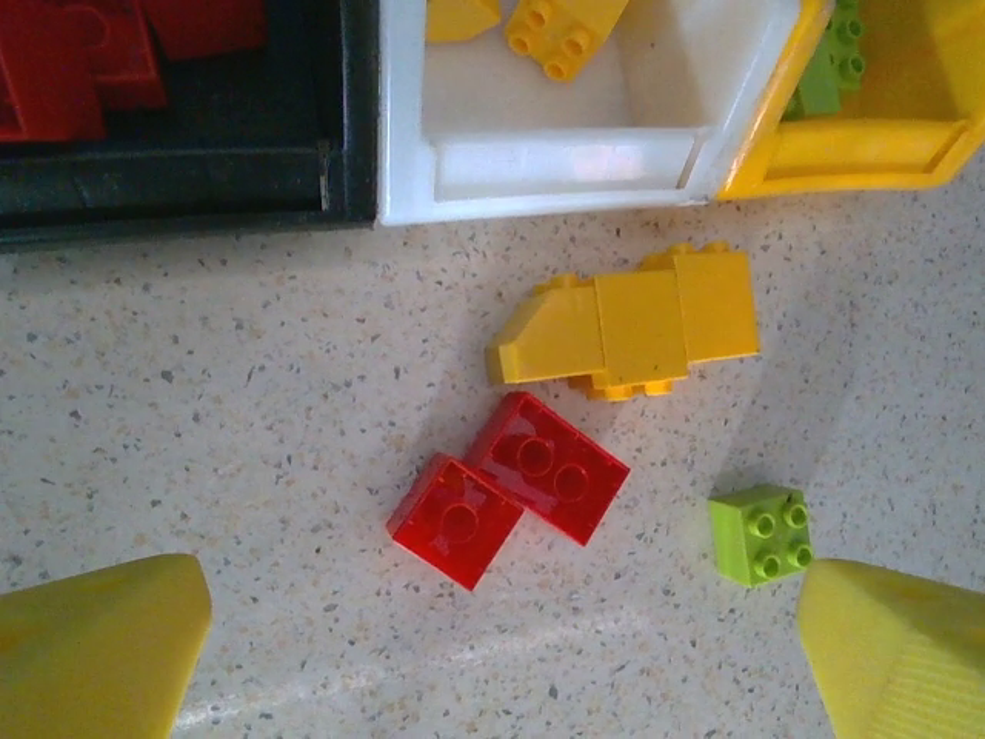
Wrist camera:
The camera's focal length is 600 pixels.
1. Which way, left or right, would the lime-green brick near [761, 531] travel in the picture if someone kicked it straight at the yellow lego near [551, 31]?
left
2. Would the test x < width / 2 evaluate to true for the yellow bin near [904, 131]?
no
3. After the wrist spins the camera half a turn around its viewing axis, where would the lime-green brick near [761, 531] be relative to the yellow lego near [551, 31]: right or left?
left
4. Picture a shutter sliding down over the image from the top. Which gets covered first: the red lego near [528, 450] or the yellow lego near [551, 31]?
the yellow lego
